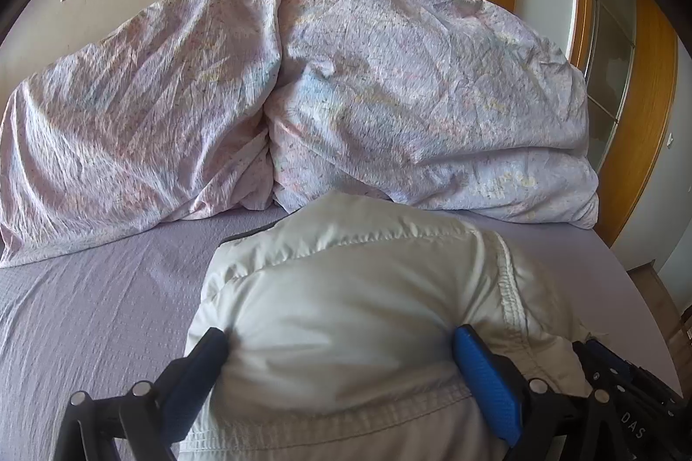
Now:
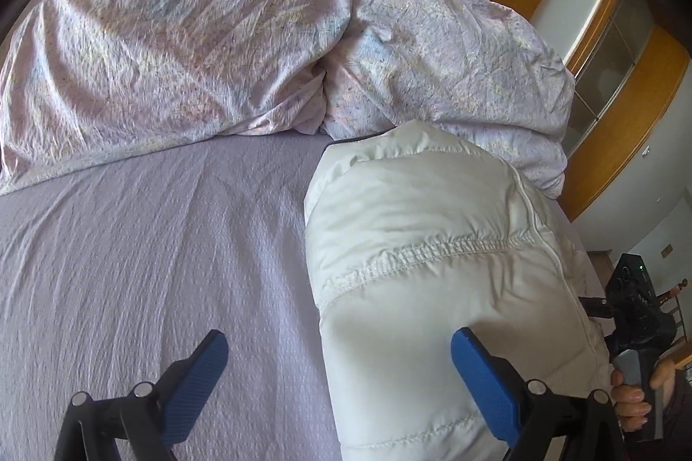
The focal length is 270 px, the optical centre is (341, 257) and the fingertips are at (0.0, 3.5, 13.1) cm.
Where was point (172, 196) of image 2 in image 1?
[108, 294]
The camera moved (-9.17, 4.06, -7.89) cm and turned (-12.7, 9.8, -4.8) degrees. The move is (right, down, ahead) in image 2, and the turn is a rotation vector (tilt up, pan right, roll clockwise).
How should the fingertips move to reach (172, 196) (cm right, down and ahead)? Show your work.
In image 1: (108, 294)
Lens distortion: too large to triangulate
Depth ≈ 23.0 cm
Right of the camera ≈ -17.2 cm
Down from the camera ≈ -6.2 cm
Offset = (right, down, depth) - fingertips = (-17.2, -6.2, 23.0) - (0.0, 3.5, 13.1) = (-17.2, -9.7, 9.9) cm
Would closing now pinch that exact spot? no
